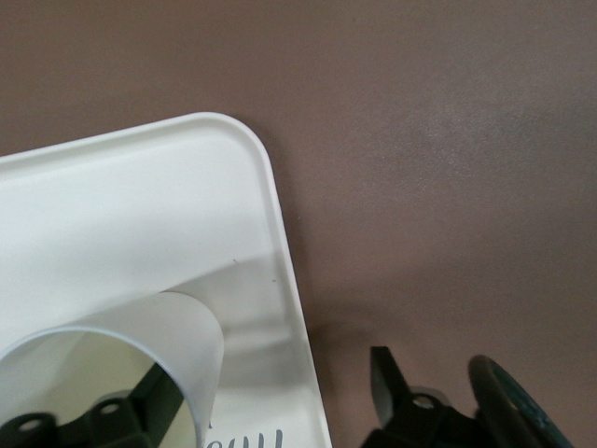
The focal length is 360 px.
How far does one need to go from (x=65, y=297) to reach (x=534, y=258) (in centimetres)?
25.9

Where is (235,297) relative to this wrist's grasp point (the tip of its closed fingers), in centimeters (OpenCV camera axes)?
(-2.5, -2.1, 3.3)

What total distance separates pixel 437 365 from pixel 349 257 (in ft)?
0.259

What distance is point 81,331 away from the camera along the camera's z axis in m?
0.167

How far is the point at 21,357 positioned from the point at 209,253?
9.0 centimetres

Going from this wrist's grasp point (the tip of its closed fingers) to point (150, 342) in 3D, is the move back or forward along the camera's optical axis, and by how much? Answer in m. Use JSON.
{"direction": "back", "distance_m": 0.044}

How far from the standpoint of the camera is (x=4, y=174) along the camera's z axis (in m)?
0.192

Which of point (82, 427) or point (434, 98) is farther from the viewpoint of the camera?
point (434, 98)

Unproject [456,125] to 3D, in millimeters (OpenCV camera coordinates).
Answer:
(83, -53, 192)

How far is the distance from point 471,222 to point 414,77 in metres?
0.084

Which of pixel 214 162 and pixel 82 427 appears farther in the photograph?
pixel 214 162

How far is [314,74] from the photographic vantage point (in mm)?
191

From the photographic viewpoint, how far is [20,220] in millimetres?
195

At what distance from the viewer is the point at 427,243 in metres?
0.197

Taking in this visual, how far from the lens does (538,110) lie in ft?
0.627

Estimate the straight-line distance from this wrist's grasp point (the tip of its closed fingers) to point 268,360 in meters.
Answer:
0.039

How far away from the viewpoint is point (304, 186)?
19.5cm

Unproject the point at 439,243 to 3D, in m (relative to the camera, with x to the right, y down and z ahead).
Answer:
(0.076, 0.010, 0.197)

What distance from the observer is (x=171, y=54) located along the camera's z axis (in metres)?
0.191

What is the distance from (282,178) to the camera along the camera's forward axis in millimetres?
195

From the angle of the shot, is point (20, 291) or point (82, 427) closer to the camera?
point (82, 427)

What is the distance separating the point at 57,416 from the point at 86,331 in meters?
0.037

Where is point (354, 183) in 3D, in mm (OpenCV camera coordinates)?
(29, -23, 195)

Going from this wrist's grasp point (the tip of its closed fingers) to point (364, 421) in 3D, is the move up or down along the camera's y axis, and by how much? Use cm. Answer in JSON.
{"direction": "down", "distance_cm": 5.2}

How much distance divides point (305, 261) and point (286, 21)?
128 millimetres
